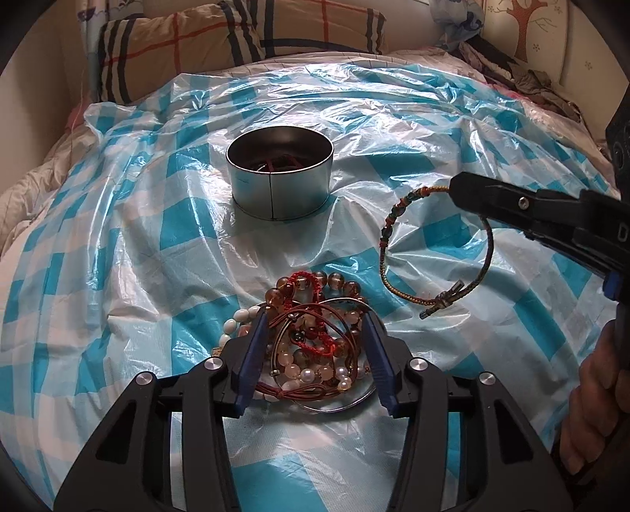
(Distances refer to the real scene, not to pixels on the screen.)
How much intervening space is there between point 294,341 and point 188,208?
0.16 m

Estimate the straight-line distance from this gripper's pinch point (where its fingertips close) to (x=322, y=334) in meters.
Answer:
0.01

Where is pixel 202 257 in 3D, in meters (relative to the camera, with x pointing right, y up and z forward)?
(-0.083, -0.001, 0.171)

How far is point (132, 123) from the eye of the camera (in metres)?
0.42

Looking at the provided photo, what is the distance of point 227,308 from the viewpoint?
15.1 cm

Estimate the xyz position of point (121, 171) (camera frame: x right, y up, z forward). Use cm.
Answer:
(-29.5, 13.1, 27.0)

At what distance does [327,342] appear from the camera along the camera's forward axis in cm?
12.7

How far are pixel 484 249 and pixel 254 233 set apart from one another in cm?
19.7

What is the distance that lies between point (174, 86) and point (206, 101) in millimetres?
122

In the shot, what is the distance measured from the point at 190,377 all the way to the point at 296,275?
0.10 m

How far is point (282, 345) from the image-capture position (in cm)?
12.8

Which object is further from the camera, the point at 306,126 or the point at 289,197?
the point at 306,126

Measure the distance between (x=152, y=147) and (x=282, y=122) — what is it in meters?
0.25

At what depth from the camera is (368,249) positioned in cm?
18.6

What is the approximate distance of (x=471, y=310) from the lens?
0.12 m

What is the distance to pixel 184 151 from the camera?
0.26 m

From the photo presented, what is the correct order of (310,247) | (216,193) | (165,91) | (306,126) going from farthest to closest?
1. (165,91)
2. (306,126)
3. (216,193)
4. (310,247)

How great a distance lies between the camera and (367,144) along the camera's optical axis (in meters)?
0.26

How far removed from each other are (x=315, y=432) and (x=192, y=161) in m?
0.29

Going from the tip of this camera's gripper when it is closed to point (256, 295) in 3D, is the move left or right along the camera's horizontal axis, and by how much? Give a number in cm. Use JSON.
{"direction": "left", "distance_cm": 3.7}

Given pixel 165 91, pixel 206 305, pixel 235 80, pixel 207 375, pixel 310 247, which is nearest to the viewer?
pixel 207 375

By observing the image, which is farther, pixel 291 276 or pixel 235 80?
pixel 235 80

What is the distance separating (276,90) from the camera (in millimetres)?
453

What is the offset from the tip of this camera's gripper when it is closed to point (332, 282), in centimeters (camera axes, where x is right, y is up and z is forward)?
(1.3, 1.8, 2.8)

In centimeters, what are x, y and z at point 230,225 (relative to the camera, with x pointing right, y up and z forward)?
(-7.1, 2.6, 20.0)

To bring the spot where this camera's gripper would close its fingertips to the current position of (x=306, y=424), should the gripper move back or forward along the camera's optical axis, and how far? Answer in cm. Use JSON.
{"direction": "back", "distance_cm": 2.9}

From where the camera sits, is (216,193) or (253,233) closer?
(253,233)
